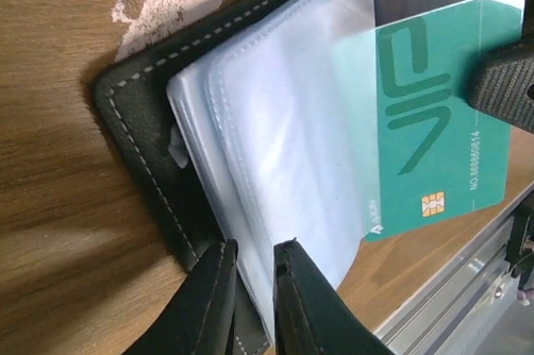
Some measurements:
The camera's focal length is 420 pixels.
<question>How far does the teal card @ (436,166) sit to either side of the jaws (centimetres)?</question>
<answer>Something like 6.1 cm to the right.</answer>
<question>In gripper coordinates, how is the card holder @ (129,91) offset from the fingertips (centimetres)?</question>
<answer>It needs 2.5 cm to the left, 4.1 cm up and 0.4 cm forward.</answer>
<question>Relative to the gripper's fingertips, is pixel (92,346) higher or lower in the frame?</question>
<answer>In the frame, pixel (92,346) appears lower than the gripper's fingertips.</answer>
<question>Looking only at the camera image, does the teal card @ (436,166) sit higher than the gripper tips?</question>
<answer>Yes.</answer>
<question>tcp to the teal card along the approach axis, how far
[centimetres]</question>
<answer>4.6 cm.</answer>
